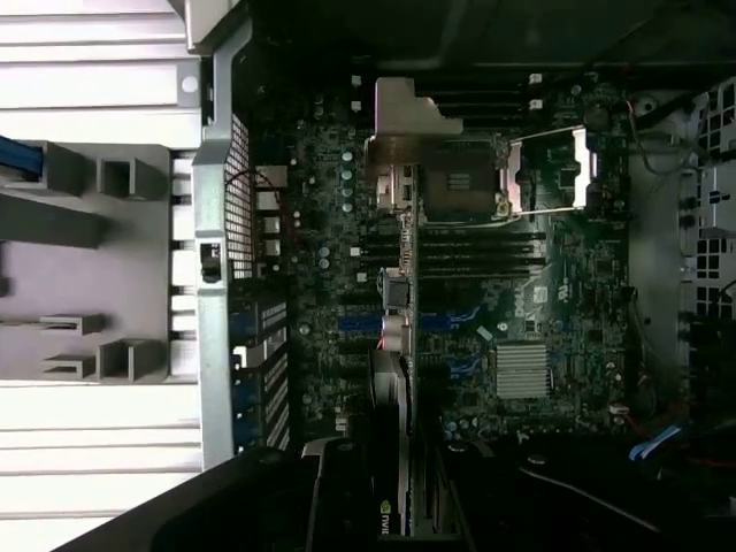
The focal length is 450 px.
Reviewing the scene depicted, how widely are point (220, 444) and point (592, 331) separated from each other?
0.30 meters

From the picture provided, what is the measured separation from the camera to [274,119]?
375 mm

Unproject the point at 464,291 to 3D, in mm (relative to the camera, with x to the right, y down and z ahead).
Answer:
(81, 8, 379)

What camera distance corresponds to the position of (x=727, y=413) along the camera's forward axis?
0.31 metres

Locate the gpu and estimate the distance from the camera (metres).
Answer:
(391, 397), 0.143 metres

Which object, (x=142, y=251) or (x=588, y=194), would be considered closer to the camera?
(x=588, y=194)

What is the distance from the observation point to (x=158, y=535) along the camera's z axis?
72mm

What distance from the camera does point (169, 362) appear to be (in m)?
0.40

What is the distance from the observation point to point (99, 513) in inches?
15.94

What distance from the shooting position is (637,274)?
393 millimetres

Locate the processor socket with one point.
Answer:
(460, 185)

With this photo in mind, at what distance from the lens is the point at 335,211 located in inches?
14.88

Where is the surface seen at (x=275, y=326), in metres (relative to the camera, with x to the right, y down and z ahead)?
(-0.066, 0.032, 0.329)

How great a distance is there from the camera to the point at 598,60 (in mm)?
359

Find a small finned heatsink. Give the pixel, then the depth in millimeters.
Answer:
(523, 370), 375 millimeters

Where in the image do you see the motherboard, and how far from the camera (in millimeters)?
(575, 299), 378 millimeters

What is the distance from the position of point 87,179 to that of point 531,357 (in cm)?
41.0

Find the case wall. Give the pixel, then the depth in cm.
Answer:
(220, 230), 22.9 cm

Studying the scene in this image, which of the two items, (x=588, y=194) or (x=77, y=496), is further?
(x=77, y=496)

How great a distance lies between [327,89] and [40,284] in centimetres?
30.2

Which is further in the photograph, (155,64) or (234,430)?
(155,64)

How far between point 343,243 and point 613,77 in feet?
0.86

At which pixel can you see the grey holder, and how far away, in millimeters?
[69,220], 355 millimeters
